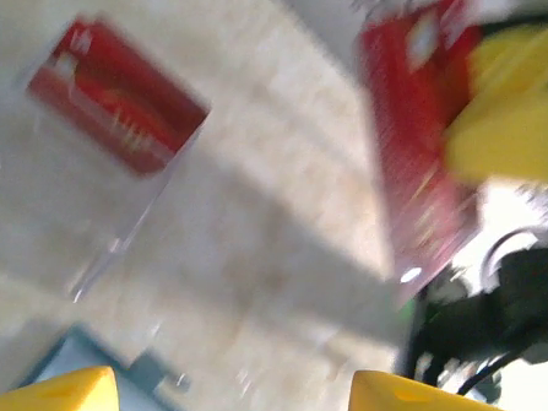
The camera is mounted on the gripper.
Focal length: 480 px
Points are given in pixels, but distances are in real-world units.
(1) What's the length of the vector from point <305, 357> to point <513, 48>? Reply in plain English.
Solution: Taking depth into account, point <305, 357> and point <513, 48> are 0.270 m apart.
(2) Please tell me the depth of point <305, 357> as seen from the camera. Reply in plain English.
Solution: Point <305, 357> sits 0.376 m from the camera.
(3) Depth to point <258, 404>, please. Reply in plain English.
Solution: Point <258, 404> has a depth from the camera of 0.328 m.
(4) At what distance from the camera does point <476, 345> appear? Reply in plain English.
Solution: Point <476, 345> is at a depth of 0.445 m.
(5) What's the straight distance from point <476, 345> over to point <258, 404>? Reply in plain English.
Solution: The straight-line distance between point <476, 345> and point <258, 404> is 0.225 m.
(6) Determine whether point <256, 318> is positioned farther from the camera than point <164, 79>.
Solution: yes
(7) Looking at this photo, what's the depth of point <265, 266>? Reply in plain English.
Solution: Point <265, 266> lies at roughly 0.388 m from the camera.
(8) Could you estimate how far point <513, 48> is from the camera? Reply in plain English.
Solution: The distance from the camera to point <513, 48> is 0.177 m.
